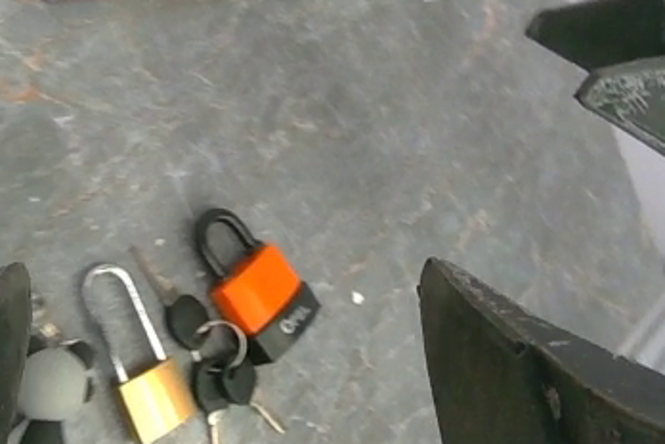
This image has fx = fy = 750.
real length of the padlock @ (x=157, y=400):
7.4 cm.
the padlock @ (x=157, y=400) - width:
2.2 cm.
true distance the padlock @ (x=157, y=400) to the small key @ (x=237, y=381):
4.7 cm.
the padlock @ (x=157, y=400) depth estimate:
30.5 cm.
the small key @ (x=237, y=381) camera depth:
33.8 cm.
